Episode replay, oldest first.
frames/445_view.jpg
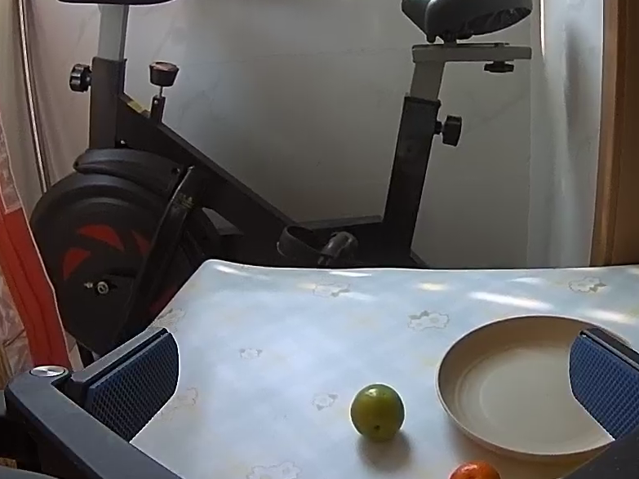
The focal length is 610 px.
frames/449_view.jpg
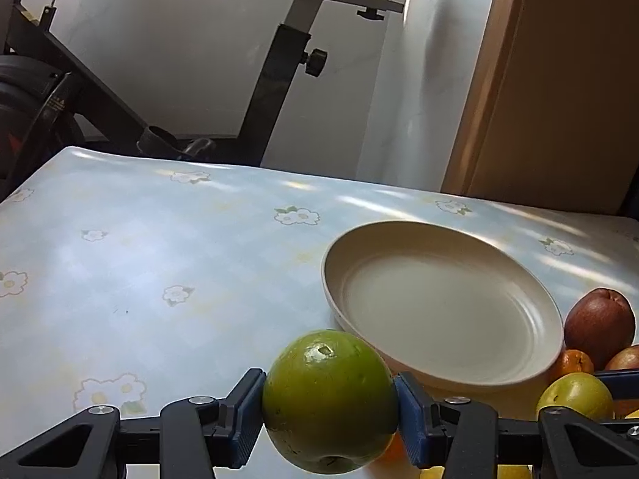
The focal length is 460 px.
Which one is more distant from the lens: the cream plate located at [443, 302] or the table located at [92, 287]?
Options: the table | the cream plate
the cream plate

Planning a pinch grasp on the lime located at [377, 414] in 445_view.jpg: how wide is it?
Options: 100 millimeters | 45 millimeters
45 millimeters

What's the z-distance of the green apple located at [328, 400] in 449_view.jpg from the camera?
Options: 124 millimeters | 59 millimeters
124 millimeters

